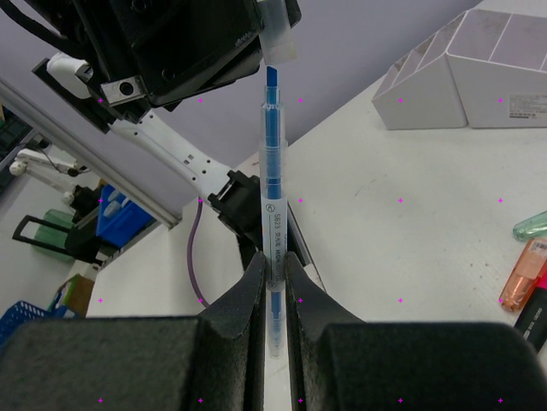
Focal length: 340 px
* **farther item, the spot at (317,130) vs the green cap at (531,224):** the spot at (317,130)
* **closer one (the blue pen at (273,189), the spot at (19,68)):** the blue pen at (273,189)
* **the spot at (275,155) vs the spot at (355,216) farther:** the spot at (355,216)
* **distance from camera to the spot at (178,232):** 82.4 cm
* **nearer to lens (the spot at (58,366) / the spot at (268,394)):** the spot at (58,366)
